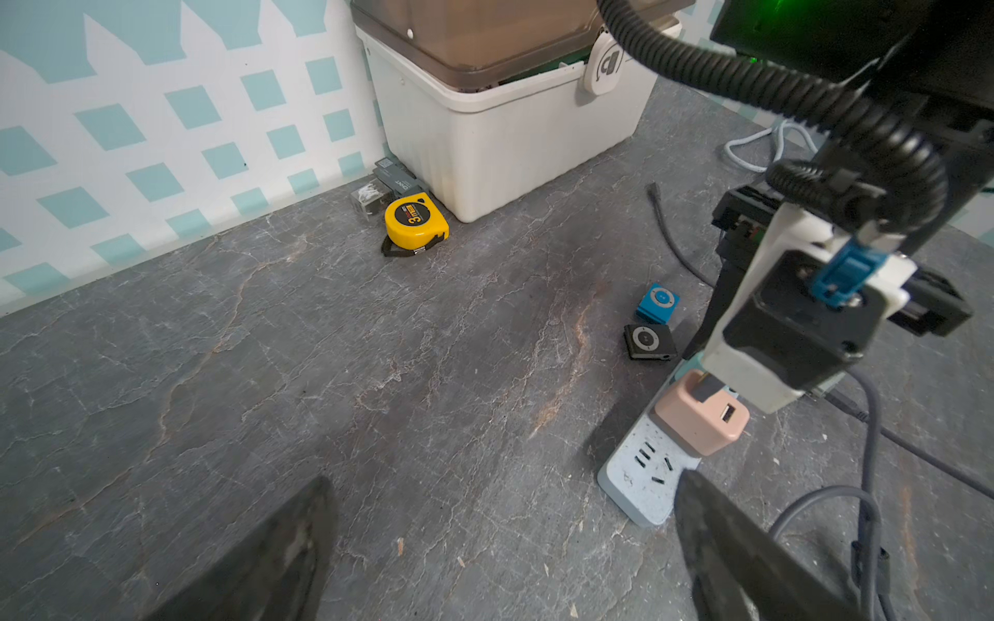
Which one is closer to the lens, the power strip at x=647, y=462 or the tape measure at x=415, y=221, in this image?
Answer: The power strip.
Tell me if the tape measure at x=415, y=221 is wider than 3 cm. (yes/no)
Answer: Yes.
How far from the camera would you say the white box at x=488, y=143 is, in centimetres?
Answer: 30.8 cm.
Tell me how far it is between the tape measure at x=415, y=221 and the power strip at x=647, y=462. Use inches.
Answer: 10.8 in.
